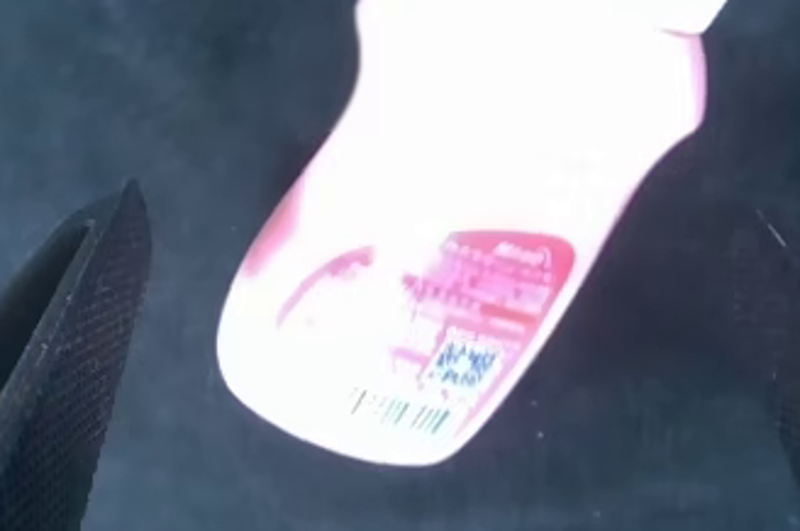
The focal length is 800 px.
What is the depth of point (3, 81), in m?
0.137
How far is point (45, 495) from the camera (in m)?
0.089
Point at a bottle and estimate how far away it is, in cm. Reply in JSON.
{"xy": [525, 98], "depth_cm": 10.3}
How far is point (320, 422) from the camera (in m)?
0.142
